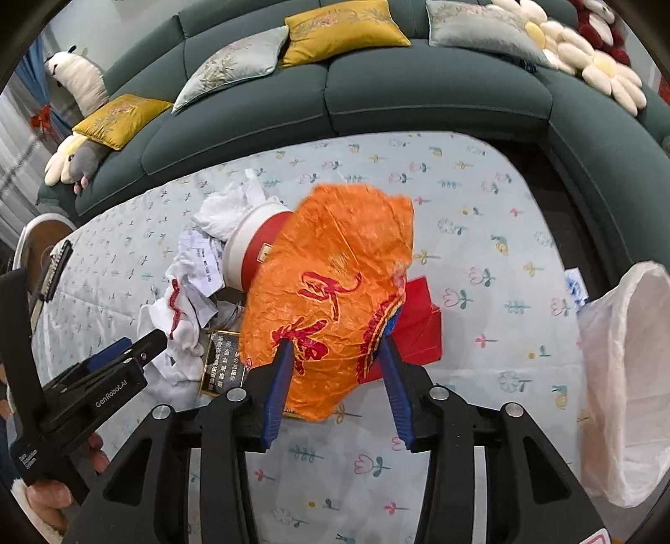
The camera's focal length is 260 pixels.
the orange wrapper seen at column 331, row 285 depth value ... 13.6 cm
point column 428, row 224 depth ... 21.4 cm
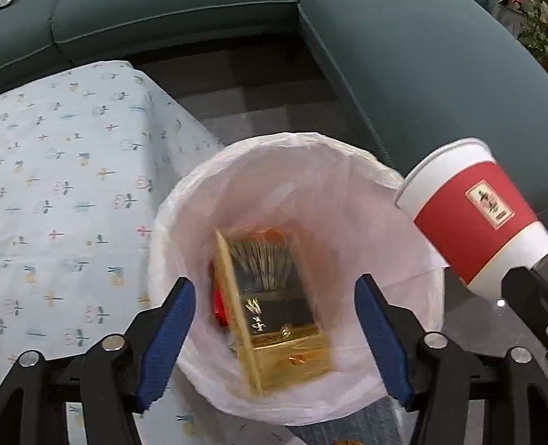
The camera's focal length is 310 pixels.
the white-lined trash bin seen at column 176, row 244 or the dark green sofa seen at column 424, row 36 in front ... the white-lined trash bin
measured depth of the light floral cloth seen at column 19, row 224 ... 24.4 cm
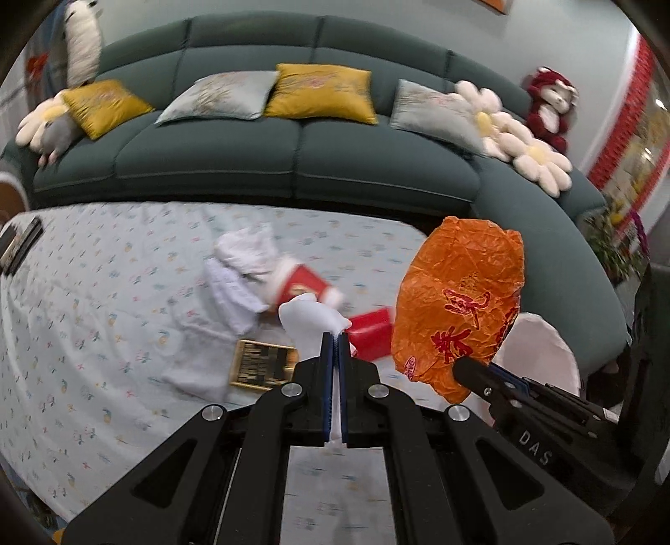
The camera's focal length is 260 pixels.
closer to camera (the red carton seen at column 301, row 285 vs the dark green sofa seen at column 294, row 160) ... the red carton
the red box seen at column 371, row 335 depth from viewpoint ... 27.3 cm
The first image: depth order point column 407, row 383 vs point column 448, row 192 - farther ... point column 448, row 192
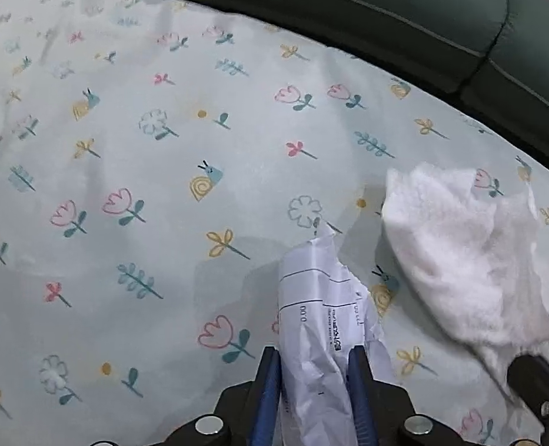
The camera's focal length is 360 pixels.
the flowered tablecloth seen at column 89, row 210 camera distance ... 16.0 cm
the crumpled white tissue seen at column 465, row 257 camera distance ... 15.1 cm
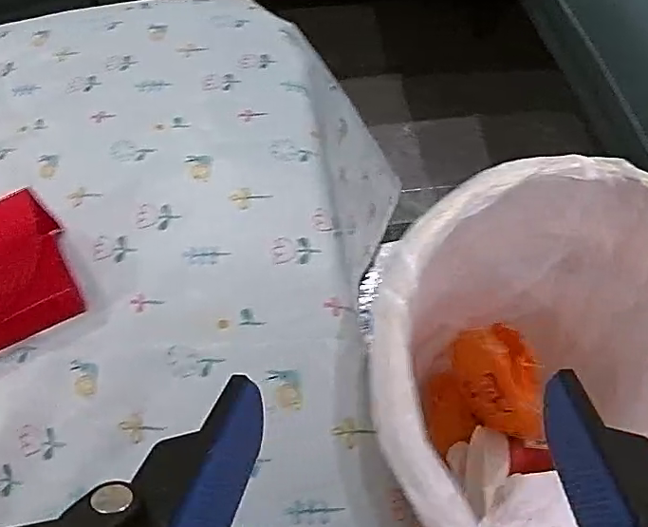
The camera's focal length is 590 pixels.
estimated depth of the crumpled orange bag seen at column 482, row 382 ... 40.0 cm
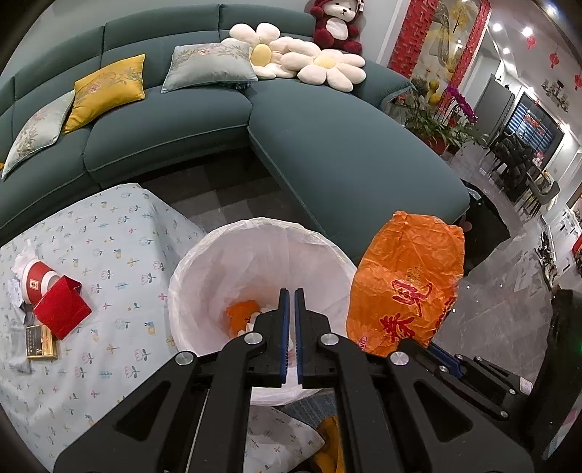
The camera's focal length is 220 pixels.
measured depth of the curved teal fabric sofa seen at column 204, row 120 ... 71.1 cm
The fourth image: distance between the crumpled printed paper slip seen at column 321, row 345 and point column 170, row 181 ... 10.6 cm
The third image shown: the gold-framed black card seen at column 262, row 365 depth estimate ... 26.1 cm
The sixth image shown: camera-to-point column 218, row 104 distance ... 72.8 cm
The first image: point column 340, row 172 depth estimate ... 26.6 cm
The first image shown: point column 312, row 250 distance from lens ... 15.3 cm
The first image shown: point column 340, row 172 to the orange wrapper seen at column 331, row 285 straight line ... 17.7 cm
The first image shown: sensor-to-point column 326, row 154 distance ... 28.7 cm
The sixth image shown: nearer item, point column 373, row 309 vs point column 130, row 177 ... point column 373, row 309
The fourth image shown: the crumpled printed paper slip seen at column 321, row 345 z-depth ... 11.2 cm
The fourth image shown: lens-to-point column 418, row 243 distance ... 14.4 cm
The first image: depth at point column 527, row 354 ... 14.7 cm
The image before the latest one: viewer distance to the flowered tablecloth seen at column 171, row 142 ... 33.4 cm
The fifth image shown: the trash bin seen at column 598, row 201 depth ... 31.8 cm
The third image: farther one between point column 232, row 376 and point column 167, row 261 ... point column 167, row 261
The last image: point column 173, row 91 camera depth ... 71.0 cm
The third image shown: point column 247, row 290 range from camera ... 30.9 cm
